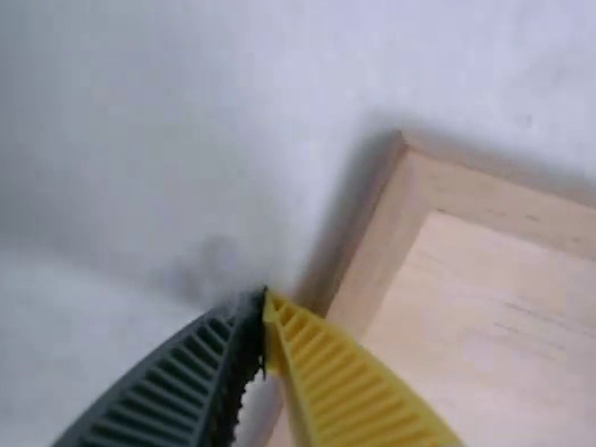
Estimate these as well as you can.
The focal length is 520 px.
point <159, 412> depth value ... 0.09 meters.
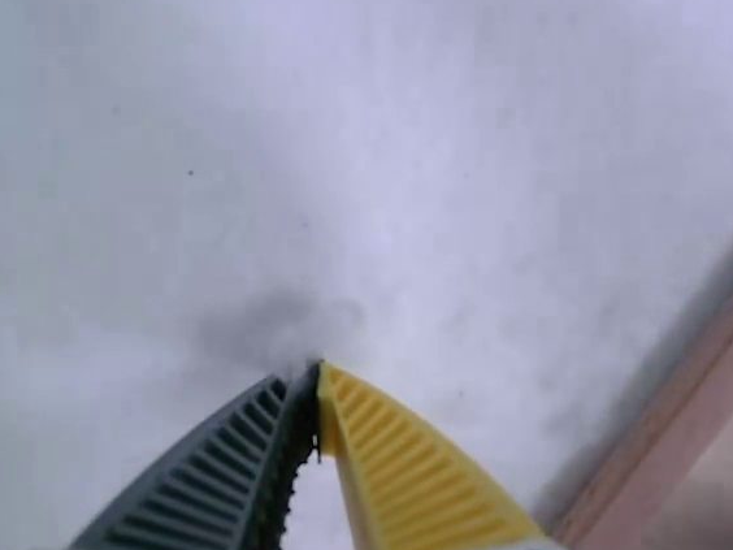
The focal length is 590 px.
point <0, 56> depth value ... 0.11 meters.
